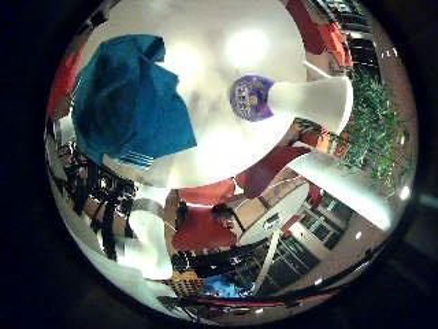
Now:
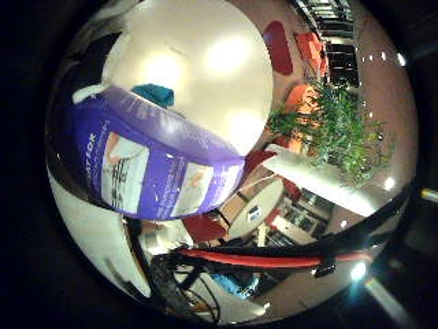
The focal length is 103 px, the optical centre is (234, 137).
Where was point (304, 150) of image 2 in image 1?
[331, 149]
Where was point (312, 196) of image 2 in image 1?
[332, 201]
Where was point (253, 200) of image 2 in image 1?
[274, 209]
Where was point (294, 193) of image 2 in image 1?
[315, 198]
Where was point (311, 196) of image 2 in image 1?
[331, 201]
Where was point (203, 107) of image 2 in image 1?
[208, 69]
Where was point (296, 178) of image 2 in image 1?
[323, 183]
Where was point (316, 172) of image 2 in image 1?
[346, 176]
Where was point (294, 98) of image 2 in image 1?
hidden
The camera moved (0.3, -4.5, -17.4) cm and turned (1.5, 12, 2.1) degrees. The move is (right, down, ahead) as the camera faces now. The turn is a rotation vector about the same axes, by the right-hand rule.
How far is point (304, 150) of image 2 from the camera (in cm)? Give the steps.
Match in image 1: (331, 149)
Lens distortion: too large to triangulate
Depth by eye: about 261.1 cm
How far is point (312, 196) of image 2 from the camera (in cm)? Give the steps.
Match in image 1: (332, 201)
Lens distortion: too large to triangulate
Depth by eye: about 363.4 cm
